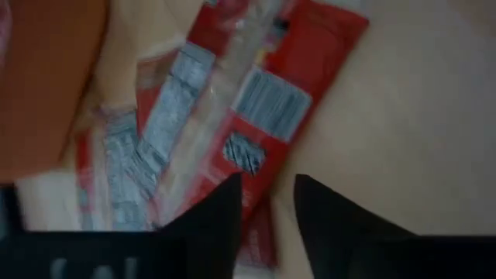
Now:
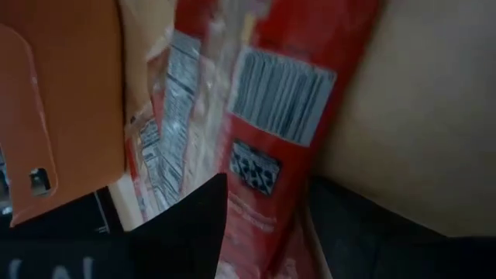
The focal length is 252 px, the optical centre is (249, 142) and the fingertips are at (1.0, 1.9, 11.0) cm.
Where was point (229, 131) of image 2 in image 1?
[228, 125]
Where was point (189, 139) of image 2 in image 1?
[185, 128]
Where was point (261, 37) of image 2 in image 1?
[269, 64]
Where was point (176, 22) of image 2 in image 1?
[189, 35]
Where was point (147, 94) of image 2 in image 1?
[132, 88]
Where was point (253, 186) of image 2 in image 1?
[241, 167]
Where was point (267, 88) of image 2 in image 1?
[265, 99]
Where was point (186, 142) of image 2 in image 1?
[181, 131]
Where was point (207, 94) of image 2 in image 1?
[214, 95]
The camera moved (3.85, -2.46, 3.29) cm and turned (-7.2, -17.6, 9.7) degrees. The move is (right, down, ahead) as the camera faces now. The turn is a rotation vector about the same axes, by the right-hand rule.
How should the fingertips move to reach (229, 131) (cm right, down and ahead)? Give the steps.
Match in image 1: (228, 125)
Lens distortion: small
Corrected for the turn = (228, 125) rotated by (7.2, 17.6, -9.7) degrees = (301, 89)
Parallax in x = 301 − 229 = 72 px
Pixels from centre = 301 − 249 = 52 px
Depth = (focal length × move right − pixels from centre × move ahead) / parallax = (252 × 3.85 − 52 × 3.29) / 72 = (970.2 − 171.08) / 72 = 799.12 / 72 = 11.1 cm
Right of the camera = (x − centre x) × depth / focal length = (229 − 249) × 11.1 / 252 = -0.9 cm
Down from the camera = (y − centre y) × depth / focal length = (131 − 142) × 11.1 / 252 = -0.5 cm
From the fingertips = (right, down, depth) − fingertips = (-0.9, -0.5, 11.1) − (1.0, 1.9, 11.0) = (-1.9, -2.4, 0.1) cm
Between the fingers? no
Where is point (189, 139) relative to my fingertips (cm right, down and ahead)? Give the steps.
Match in image 1: (185, 128)
Lens distortion: small
Corrected for the turn = (185, 128) rotated by (7.2, 17.6, -9.7) degrees = (259, 101)
Parallax in x = 259 − 189 = 70 px
Pixels from centre = 259 − 249 = 10 px
Depth = (focal length × move right − pixels from centre × move ahead) / parallax = (252 × 3.85 − 10 × 3.29) / 70 = (970.2 − 32.9) / 70 = 937.3 / 70 = 13.4 cm
Right of the camera = (x − centre x) × depth / focal length = (189 − 249) × 13.4 / 252 = -3.2 cm
Down from the camera = (y − centre y) × depth / focal length = (139 − 142) × 13.4 / 252 = -0.2 cm
From the fingertips = (right, down, depth) − fingertips = (-3.2, -0.2, 13.4) − (1.0, 1.9, 11.0) = (-4.2, -2.1, 2.4) cm
Between the fingers? no
